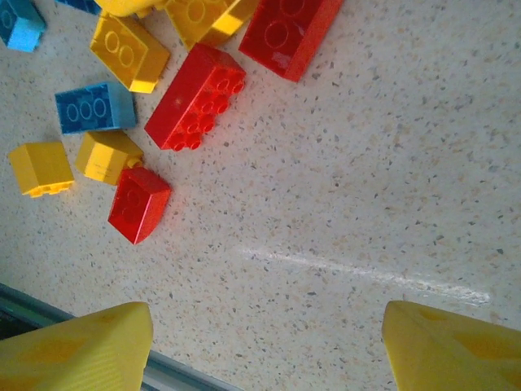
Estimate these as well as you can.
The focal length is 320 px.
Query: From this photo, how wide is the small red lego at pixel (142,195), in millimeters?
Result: 36 mm
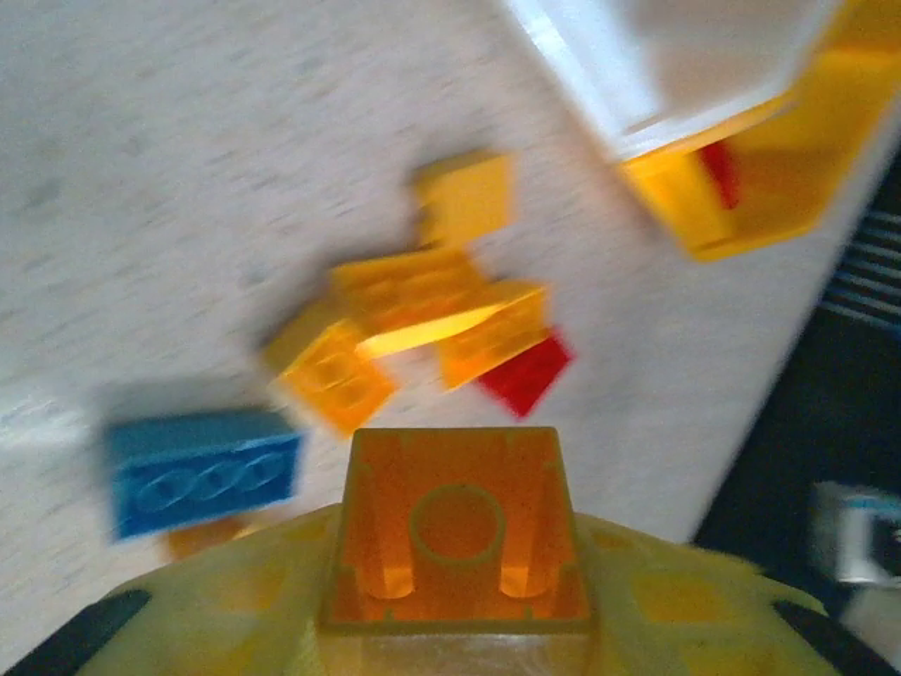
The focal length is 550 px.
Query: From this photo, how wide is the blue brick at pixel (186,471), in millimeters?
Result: 37 mm
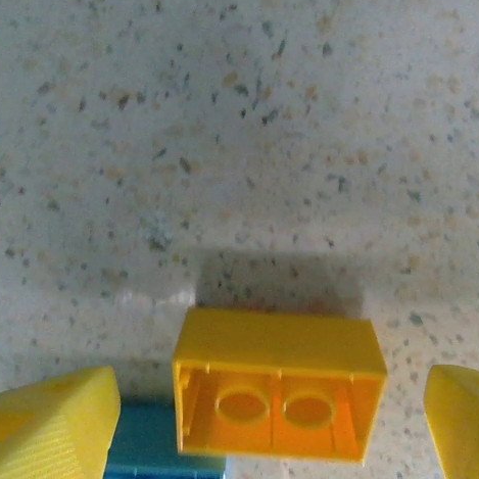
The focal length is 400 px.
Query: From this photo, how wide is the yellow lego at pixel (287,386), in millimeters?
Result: 47 mm
